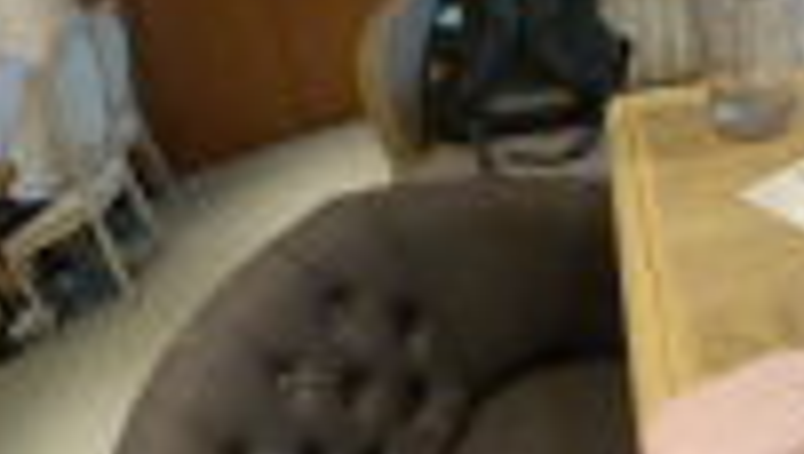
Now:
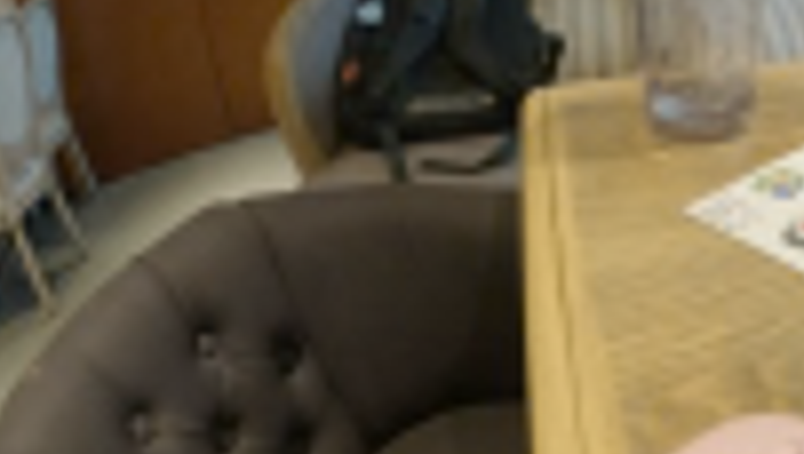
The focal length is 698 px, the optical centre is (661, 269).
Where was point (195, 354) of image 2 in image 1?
[328, 321]
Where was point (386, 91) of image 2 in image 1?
[472, 91]
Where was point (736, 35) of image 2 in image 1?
[780, 53]
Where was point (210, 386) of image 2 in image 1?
[342, 348]
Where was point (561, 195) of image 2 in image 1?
[645, 186]
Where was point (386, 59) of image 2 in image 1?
[470, 61]
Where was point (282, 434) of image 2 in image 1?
[402, 388]
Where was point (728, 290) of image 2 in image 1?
[772, 255]
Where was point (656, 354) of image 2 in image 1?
[719, 300]
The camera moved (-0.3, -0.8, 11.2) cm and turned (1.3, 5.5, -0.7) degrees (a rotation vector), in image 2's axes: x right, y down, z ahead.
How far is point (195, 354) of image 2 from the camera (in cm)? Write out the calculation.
Match in image 1: (328, 321)
Lens distortion: too large to triangulate
Depth by eye ~ 44.2 cm
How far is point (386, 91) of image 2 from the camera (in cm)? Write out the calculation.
Match in image 1: (472, 91)
Lens distortion: too large to triangulate
Depth by eye ~ 99.3 cm
